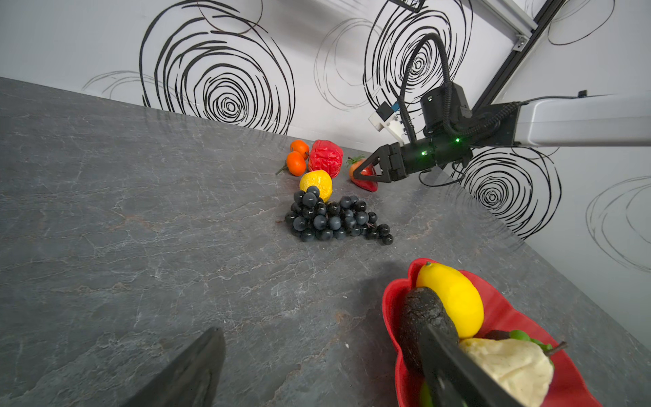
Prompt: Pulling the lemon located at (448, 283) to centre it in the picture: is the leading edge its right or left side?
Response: left

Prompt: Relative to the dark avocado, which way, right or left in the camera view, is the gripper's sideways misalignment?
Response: left

